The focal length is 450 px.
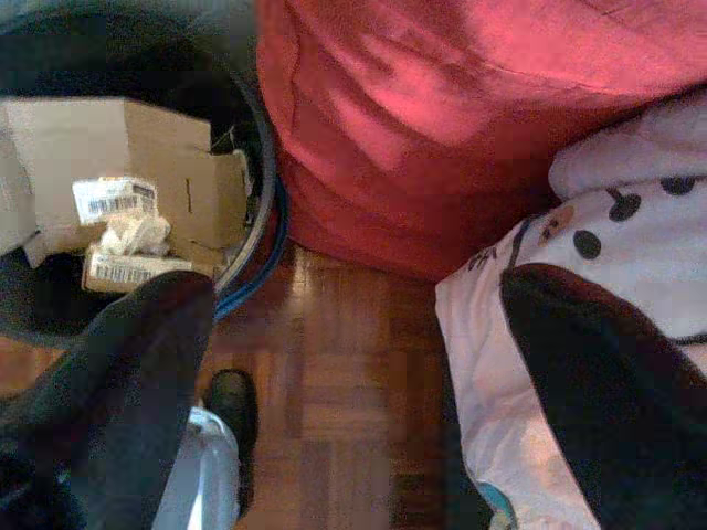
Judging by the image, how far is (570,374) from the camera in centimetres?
7.8

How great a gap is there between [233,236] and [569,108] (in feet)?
1.135

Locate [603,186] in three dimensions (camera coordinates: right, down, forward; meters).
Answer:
(0.178, -0.052, 0.306)

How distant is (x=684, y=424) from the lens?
0.185ft

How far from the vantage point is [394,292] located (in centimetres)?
66.4

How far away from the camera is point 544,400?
0.088 meters

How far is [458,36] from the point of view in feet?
0.627

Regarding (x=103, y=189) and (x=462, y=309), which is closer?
(x=462, y=309)

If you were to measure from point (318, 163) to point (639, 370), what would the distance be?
34.9cm

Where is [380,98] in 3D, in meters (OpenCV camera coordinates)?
(0.018, -0.095, 0.261)

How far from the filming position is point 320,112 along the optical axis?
317mm

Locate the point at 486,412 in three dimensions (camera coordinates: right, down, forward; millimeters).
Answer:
(98, 109, 315)

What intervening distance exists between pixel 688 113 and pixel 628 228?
73 mm

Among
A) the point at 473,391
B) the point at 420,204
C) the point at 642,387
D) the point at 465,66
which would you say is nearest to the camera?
the point at 642,387

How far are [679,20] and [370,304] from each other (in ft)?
1.739

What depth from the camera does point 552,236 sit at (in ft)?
1.051

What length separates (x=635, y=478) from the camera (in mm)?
64

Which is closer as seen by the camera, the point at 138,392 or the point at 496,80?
the point at 138,392

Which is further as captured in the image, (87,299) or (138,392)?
(87,299)

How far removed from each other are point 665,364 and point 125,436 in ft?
0.252

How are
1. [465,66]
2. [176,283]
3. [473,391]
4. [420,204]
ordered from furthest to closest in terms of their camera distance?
[420,204] > [473,391] > [465,66] > [176,283]

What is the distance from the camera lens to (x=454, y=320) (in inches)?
15.67

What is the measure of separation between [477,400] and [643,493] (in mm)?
280
